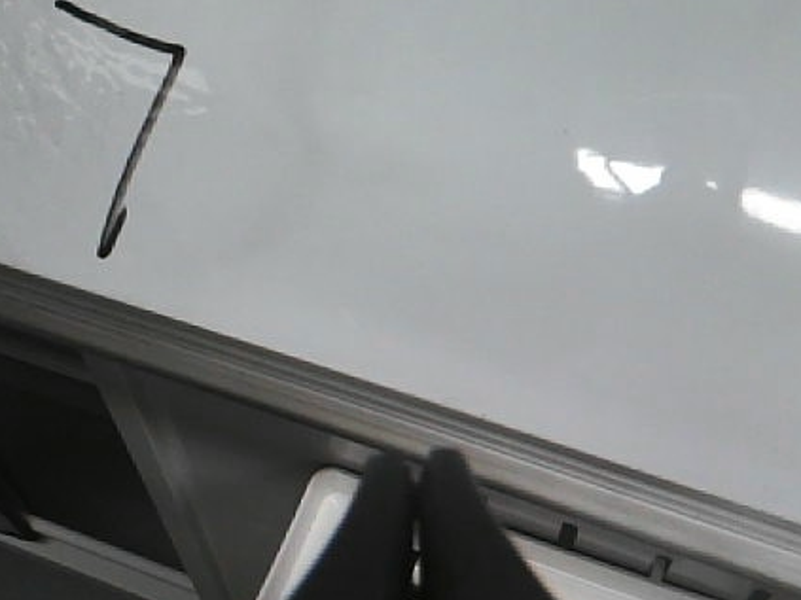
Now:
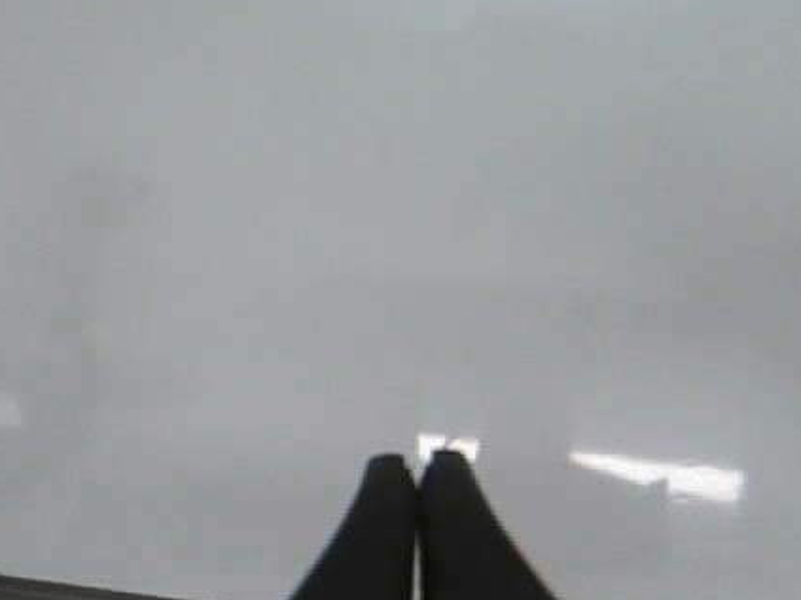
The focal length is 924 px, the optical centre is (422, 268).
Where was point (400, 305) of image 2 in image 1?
[670, 107]
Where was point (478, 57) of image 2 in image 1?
out of view
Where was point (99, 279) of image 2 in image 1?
[325, 36]
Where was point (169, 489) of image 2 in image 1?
[389, 274]
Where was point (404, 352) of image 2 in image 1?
[666, 163]
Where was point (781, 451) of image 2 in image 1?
out of view
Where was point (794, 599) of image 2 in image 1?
out of view
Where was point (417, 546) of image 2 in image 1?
on the gripper
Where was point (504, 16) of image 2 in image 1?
out of view
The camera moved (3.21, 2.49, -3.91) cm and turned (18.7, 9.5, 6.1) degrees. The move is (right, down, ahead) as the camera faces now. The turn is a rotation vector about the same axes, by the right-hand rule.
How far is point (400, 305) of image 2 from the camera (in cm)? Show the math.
In image 1: (670, 107)
Lens distortion: small
Corrected for the turn = (670, 107) rotated by (-18.7, -9.5, -6.1) degrees = (507, 395)
Disparity in x = 507 - 400 = 107 px
Pixels from centre = 507 - 422 = 85 px
Depth = (focal length * move right - pixels from centre * move ahead) / disparity = (924 * 3.21 - 85 * (-3.91)) / 107 = (2966.04 - (-332.35)) / 107 = 3298.39 / 107 = 30.8 cm
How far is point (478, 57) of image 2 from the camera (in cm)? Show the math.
In image 1: out of view, so can't triangulate
Depth ≈ 31.8 cm
